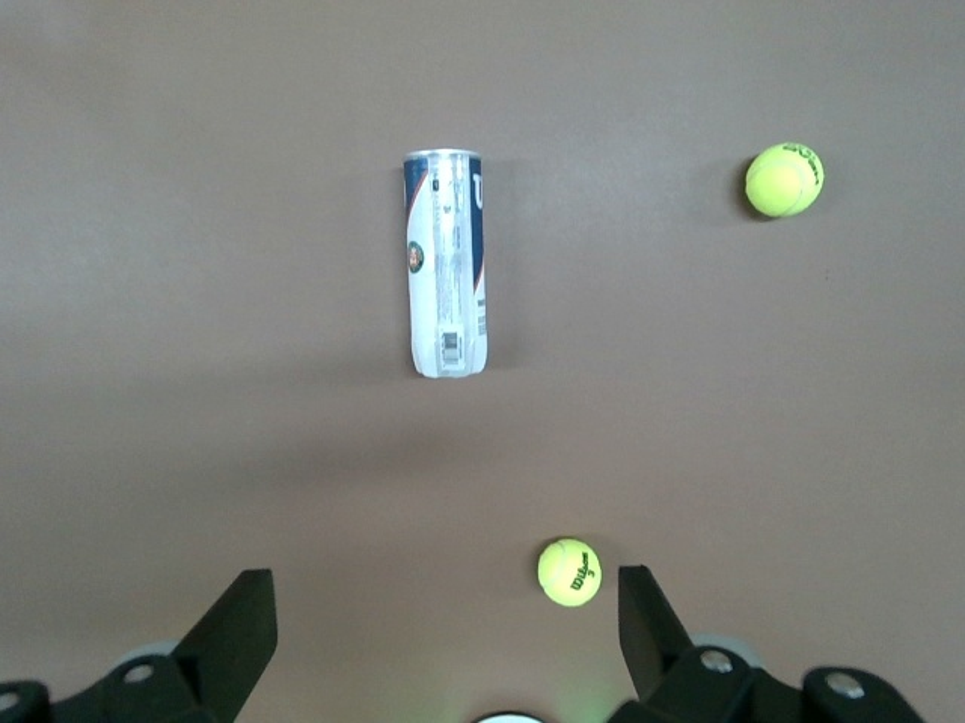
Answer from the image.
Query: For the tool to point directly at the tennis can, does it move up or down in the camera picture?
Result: Up.
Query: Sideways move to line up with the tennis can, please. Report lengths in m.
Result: 0.023 metres left.
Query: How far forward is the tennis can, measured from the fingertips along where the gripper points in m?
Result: 0.388 metres.
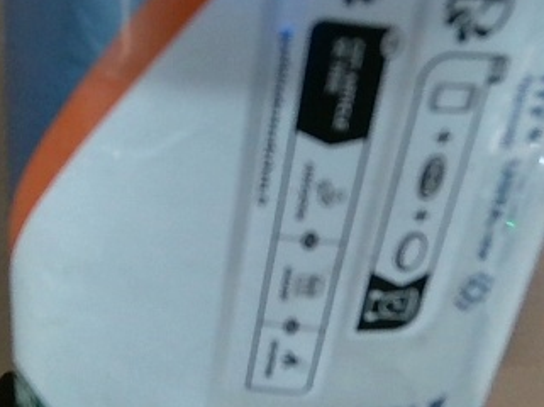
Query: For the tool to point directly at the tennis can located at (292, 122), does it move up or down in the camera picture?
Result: Up.
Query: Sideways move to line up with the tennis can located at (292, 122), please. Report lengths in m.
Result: 0.011 metres right.
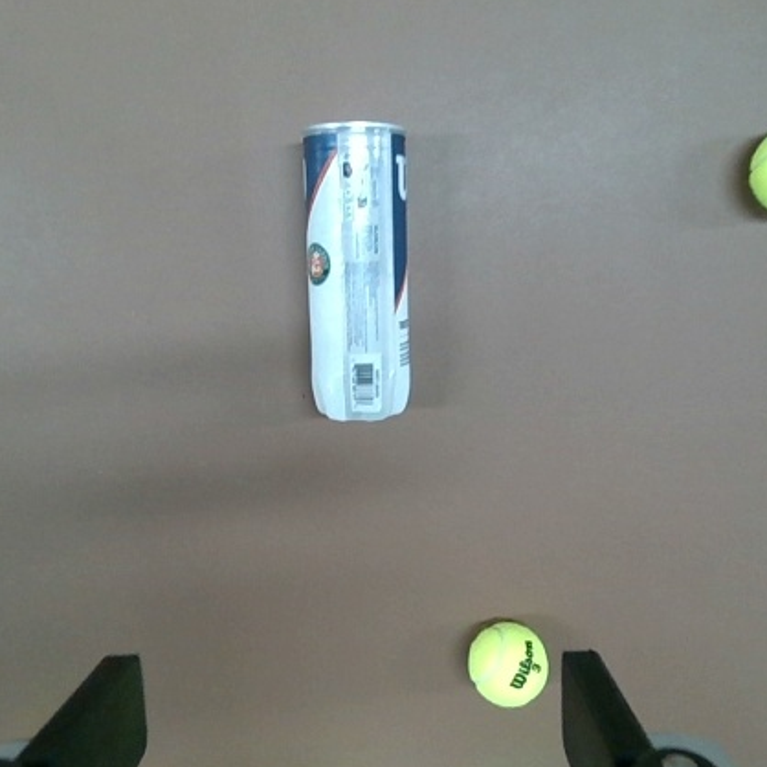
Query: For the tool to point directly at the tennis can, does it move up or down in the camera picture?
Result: Up.
